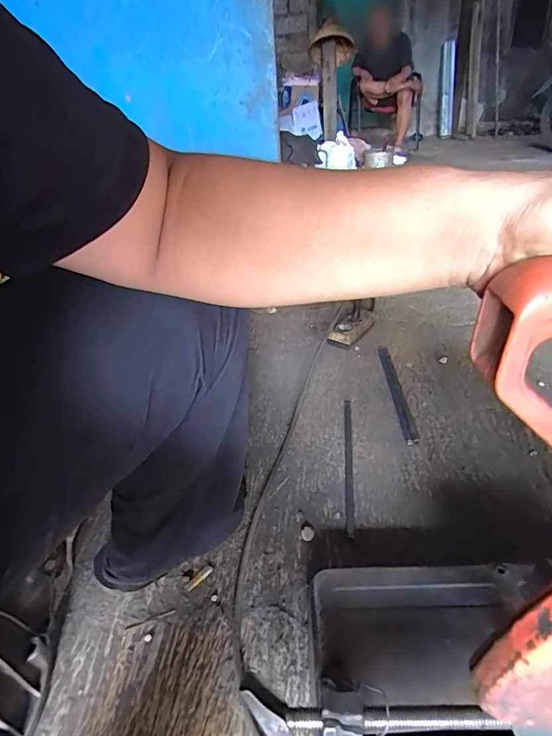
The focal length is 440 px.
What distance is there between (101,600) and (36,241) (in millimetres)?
530

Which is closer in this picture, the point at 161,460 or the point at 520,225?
the point at 520,225

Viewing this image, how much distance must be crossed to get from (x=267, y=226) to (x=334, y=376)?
2.358ft

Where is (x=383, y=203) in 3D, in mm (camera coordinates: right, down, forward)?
(54, -84, 222)

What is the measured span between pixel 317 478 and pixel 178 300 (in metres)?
0.47

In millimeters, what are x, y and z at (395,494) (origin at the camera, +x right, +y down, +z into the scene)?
(189, 199, 697)

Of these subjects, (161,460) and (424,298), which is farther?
(424,298)

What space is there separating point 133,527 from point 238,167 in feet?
1.36

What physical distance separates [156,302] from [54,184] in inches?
5.21

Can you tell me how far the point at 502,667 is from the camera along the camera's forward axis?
0.645ft

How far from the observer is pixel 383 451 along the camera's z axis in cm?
76.9

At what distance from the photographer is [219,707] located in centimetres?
48.5

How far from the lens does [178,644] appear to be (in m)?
0.54

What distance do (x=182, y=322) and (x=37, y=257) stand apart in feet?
0.42

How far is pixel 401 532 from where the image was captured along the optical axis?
64.3 centimetres

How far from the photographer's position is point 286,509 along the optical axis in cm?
69.3

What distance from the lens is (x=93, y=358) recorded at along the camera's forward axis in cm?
36.0

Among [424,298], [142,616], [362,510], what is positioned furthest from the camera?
[424,298]

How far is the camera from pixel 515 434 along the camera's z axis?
0.79 m

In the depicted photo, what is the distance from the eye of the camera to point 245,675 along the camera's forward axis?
1.241ft

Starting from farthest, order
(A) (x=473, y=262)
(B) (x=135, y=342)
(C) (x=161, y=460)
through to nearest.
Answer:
(C) (x=161, y=460) → (B) (x=135, y=342) → (A) (x=473, y=262)

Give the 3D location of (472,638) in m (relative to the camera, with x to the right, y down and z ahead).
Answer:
(0.202, 0.277, 0.458)

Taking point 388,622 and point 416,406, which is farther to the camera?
point 416,406
